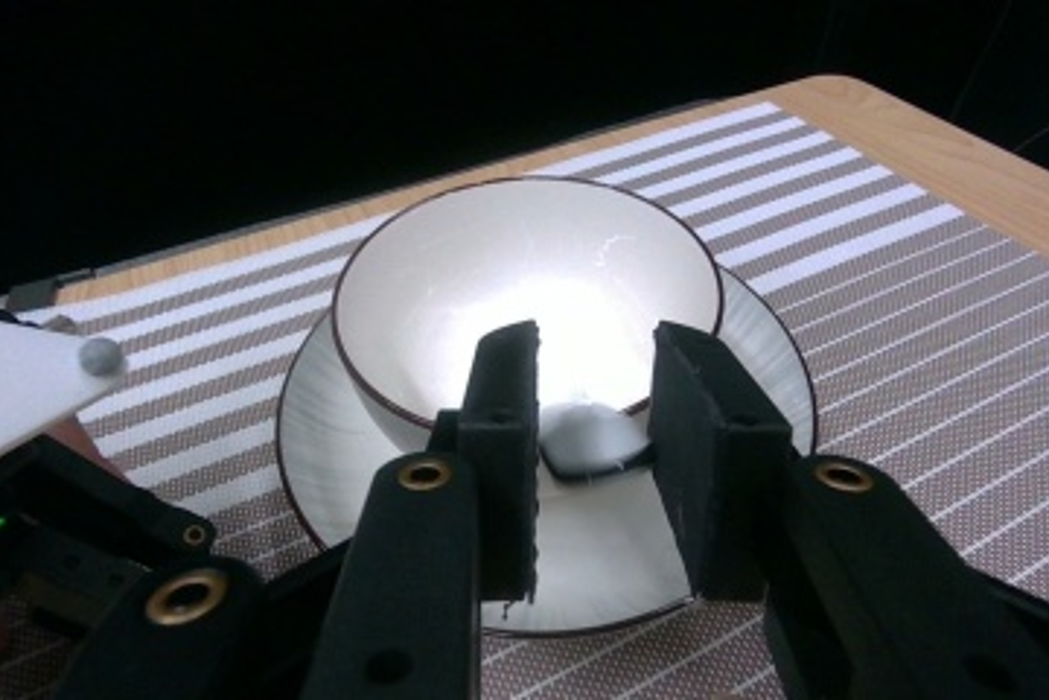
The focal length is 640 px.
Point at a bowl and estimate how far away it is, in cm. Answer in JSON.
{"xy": [558, 252], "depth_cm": 23.2}
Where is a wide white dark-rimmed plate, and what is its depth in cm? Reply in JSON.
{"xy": [613, 578], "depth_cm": 18.6}
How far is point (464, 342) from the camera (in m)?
0.23
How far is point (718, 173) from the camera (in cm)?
36.1
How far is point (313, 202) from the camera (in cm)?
124.6
